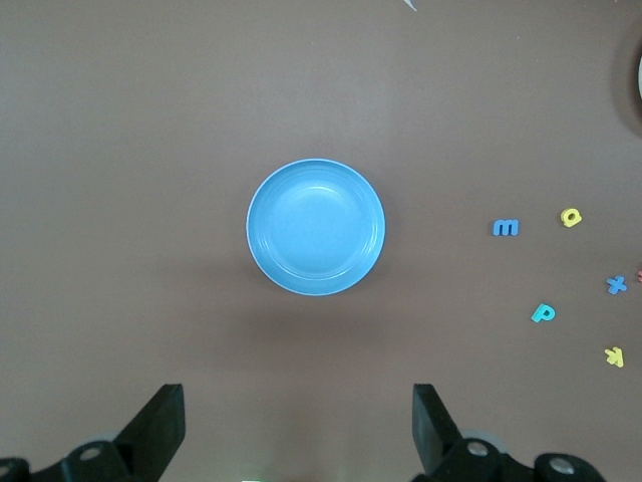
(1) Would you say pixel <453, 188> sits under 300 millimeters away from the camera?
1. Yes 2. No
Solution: 2
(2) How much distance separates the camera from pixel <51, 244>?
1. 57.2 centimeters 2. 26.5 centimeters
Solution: 1
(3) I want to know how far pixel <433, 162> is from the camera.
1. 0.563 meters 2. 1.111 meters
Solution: 1
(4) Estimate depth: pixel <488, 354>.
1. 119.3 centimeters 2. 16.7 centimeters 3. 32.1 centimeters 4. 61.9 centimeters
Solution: 4
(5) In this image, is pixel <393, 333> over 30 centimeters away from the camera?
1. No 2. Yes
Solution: 2
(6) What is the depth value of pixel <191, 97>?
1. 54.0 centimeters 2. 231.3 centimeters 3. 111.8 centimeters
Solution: 1
